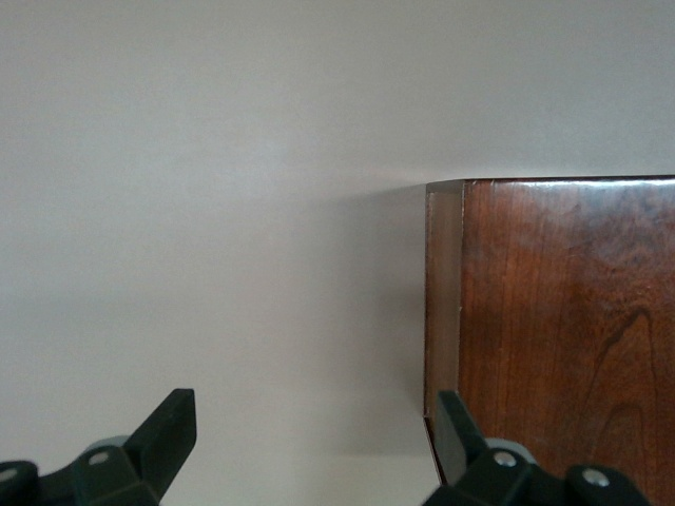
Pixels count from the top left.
> At what distance from the camera does the box at (559, 327) appear? Use metres. Number only.
0.362
> At what distance from the camera does pixel (381, 368) appear? Use metres. Number only.
0.600
> At what distance from the camera does pixel (533, 22) appear? Use metres. Number only.
0.518
> At what distance from the camera does pixel (642, 57) appear? Use metres. Number only.
0.516
> At what distance from the camera does pixel (143, 172) appear? Use metres. Number only.
0.577
